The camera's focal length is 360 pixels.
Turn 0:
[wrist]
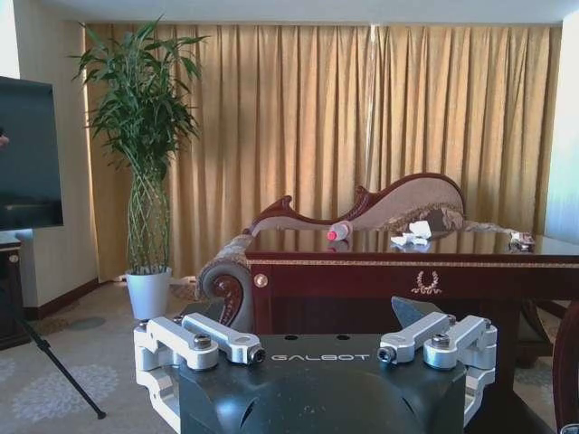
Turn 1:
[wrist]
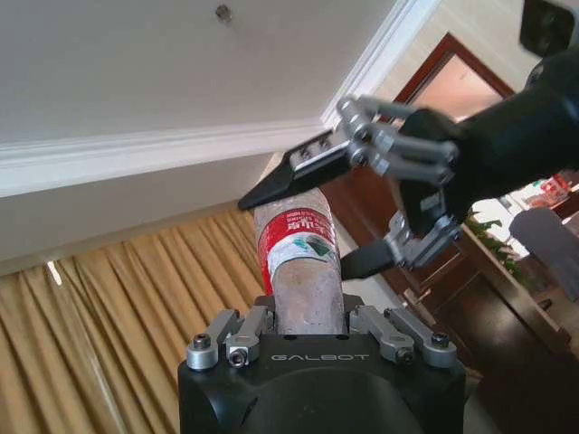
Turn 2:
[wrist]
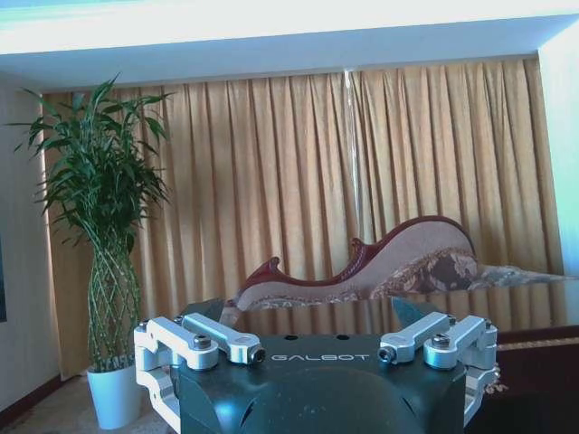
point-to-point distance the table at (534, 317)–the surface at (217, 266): 7.9ft
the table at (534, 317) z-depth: 2.8ft
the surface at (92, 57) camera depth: 7.4ft
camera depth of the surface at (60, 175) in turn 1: 4.9ft
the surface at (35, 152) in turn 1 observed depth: 4.8ft
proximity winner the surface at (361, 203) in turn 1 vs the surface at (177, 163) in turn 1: the surface at (177, 163) in turn 1
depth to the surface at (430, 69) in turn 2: 10.1ft
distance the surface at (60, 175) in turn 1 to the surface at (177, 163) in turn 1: 1.7ft
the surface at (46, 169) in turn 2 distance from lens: 9.4ft
